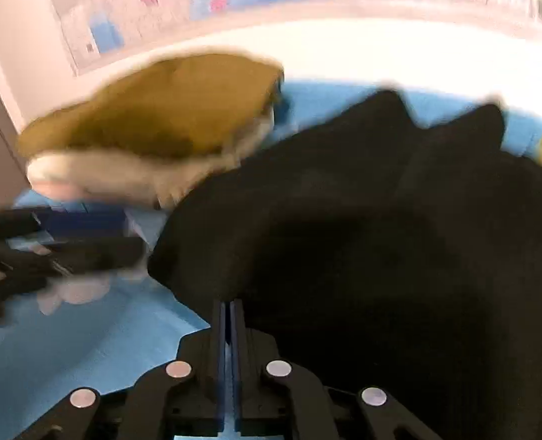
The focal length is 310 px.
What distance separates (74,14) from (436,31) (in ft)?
2.418

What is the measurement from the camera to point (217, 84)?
312 millimetres

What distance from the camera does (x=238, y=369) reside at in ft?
0.263

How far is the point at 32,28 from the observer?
610mm

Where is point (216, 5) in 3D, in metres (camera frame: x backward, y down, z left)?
(-0.399, -0.333, 0.069)

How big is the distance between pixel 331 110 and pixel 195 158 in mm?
204

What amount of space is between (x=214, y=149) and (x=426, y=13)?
0.299 metres

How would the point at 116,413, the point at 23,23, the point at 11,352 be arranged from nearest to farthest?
the point at 116,413, the point at 11,352, the point at 23,23

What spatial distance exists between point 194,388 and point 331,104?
39.6 centimetres

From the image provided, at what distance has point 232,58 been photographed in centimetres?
36.1

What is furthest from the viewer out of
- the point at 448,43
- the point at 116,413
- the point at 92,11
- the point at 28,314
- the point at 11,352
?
the point at 92,11

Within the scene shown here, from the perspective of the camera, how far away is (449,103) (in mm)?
317

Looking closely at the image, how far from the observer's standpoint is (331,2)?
32.6 centimetres

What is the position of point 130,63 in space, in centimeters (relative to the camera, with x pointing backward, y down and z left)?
(-55.7, -33.8, 28.0)

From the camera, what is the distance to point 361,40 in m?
0.342

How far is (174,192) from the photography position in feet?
0.990

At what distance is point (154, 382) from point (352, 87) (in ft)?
1.318

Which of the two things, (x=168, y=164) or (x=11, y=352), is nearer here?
(x=11, y=352)

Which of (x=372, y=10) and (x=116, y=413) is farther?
(x=372, y=10)

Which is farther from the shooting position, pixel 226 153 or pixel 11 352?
pixel 226 153

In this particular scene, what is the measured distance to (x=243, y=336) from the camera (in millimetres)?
94

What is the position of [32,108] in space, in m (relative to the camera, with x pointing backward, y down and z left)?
(-0.904, -0.460, 0.891)

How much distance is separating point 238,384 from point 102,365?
147mm
